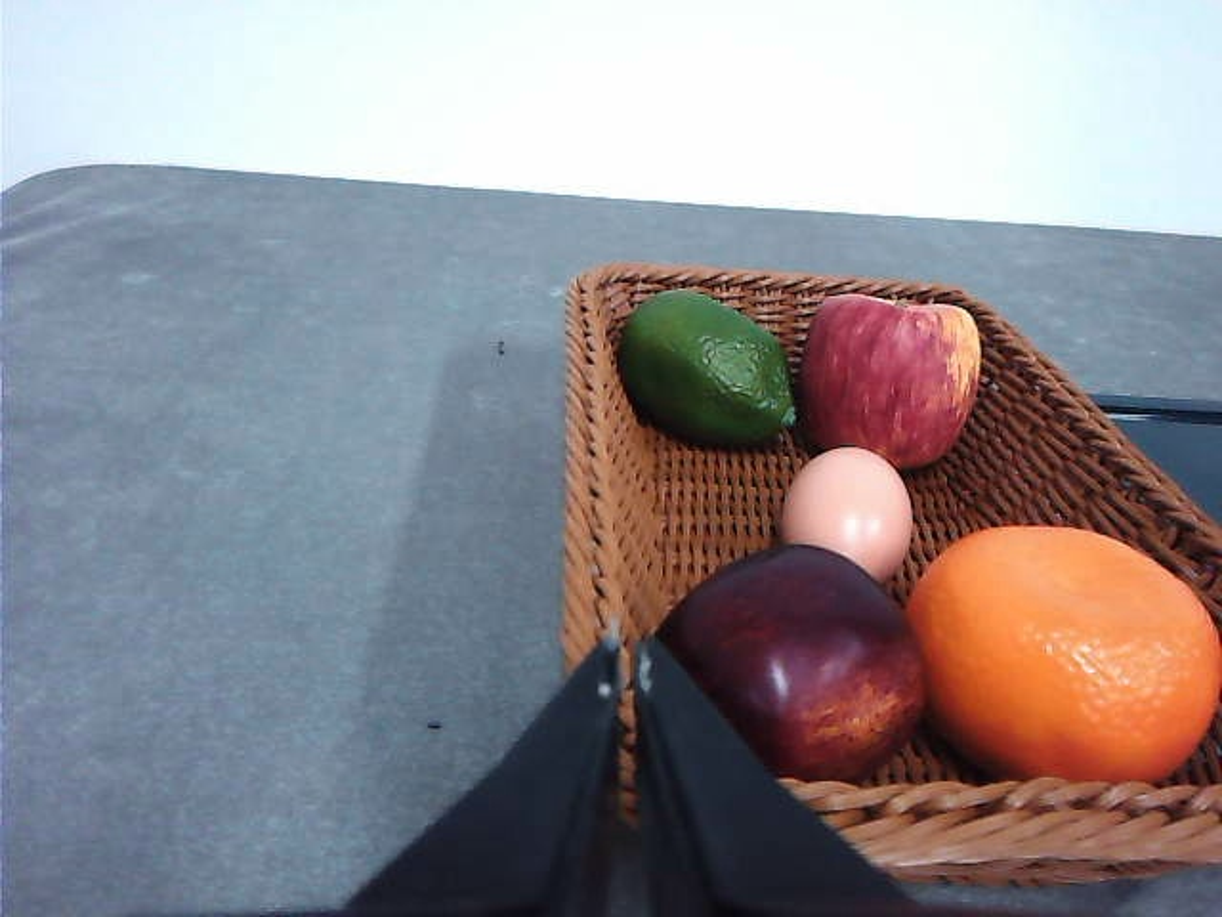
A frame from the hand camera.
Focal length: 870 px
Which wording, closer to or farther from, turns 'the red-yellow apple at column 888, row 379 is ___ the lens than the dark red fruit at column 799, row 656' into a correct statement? farther from
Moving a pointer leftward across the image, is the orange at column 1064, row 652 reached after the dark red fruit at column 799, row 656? no
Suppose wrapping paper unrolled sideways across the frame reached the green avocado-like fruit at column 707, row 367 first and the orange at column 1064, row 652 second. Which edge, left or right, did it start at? left
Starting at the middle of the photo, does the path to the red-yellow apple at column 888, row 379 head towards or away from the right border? towards
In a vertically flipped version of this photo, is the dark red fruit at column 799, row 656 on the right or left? right
